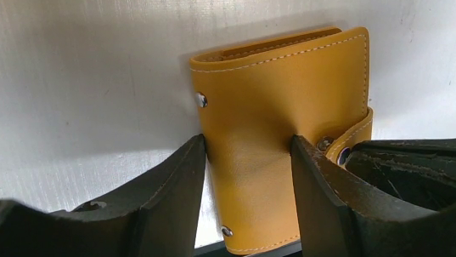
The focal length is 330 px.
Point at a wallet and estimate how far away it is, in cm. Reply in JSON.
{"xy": [264, 92], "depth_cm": 13.3}
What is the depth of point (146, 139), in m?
0.14
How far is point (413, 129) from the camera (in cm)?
20.3
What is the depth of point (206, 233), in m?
0.17
